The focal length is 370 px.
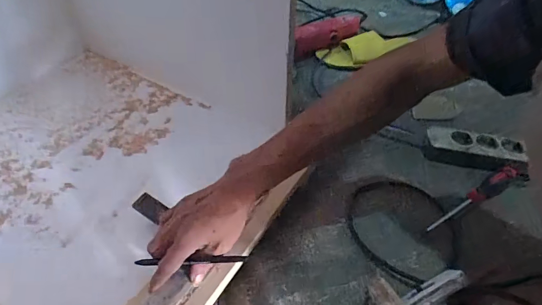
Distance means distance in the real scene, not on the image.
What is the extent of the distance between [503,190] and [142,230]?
58.0cm

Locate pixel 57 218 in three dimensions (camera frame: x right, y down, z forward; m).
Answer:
(-0.301, 0.093, 0.524)

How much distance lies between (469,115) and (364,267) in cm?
38.6

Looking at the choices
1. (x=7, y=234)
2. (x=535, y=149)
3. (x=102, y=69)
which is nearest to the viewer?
(x=7, y=234)

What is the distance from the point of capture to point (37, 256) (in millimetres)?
484

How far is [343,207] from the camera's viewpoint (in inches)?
23.19

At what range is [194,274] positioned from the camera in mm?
453

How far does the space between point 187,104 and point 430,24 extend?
783mm

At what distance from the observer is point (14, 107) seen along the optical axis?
695mm

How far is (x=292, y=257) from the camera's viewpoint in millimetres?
532

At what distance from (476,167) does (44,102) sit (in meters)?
0.798

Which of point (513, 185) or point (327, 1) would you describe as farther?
point (327, 1)

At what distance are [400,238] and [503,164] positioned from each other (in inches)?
9.49

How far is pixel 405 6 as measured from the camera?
3.762 feet

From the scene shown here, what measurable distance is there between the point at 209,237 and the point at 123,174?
0.234 m

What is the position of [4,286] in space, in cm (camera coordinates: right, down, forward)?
(-32.8, 16.5, 45.7)

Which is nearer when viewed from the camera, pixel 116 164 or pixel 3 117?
pixel 116 164

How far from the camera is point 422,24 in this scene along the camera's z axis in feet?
3.566

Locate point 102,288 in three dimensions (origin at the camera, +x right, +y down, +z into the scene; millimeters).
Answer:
(-210, 169, 463)

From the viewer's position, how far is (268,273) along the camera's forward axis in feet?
1.682

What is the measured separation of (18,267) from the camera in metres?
0.475

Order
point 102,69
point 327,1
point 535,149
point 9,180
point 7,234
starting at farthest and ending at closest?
point 327,1
point 102,69
point 535,149
point 9,180
point 7,234
